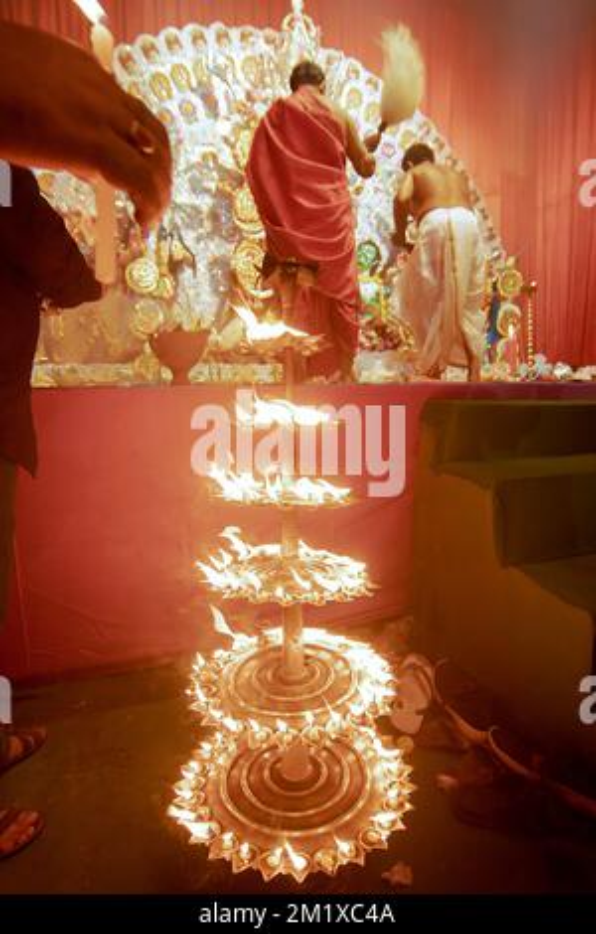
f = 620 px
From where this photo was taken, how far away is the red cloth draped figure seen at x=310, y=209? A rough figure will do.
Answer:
Approx. 2.8 m
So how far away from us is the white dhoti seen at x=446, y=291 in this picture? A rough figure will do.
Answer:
Approx. 3.7 m
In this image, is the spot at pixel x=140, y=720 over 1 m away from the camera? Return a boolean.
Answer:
True
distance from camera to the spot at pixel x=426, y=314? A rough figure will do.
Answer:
Approx. 3.9 m
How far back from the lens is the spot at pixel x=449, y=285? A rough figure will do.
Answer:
Approx. 3.7 m
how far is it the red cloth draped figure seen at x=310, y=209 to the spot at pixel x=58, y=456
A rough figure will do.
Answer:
Approx. 1.6 m
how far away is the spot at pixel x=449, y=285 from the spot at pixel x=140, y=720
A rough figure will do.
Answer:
Approx. 3.0 m
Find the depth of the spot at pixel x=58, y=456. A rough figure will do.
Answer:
Approx. 2.0 m
